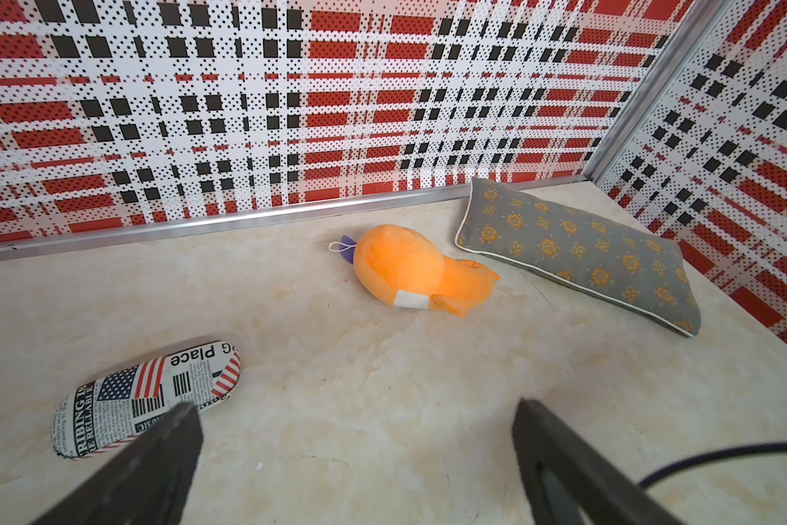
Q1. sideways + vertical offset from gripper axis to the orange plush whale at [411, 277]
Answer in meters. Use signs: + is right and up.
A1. [+0.069, -0.147]

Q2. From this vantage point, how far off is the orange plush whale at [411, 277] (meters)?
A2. 0.412

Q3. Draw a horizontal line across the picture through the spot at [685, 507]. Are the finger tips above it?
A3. yes

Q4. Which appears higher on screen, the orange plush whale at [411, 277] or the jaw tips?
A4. the orange plush whale at [411, 277]

